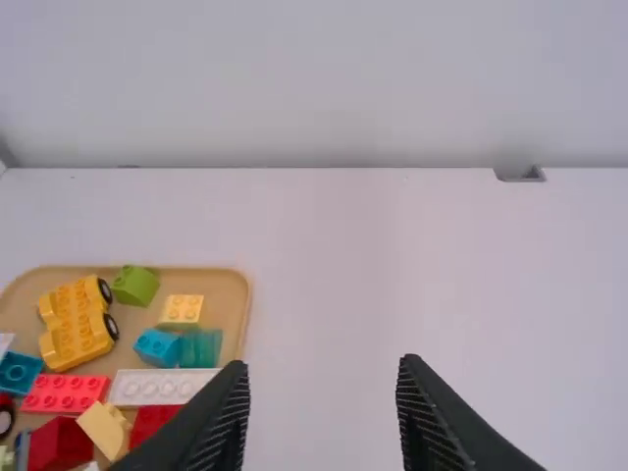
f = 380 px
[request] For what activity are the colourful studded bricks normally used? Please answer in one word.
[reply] Building
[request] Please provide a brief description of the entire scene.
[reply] A tray holding colourful toy blocks and a yellow toy vehicle rests on a pale, mostly empty surface. Two dark gripper fingers extend into the view from the bottom edge, and a plain light-coloured wall or panel stands behind the surface.
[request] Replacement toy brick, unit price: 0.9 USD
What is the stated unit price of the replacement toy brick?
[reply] The stated unit price is 0.9 USD.
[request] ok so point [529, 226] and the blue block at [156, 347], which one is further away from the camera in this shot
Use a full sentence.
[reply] Measured from the camera, the farther of point [529, 226] and the blue block at [156, 347] is point [529, 226].
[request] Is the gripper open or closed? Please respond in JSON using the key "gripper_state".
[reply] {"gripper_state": "open"}
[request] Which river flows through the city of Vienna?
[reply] The Danube
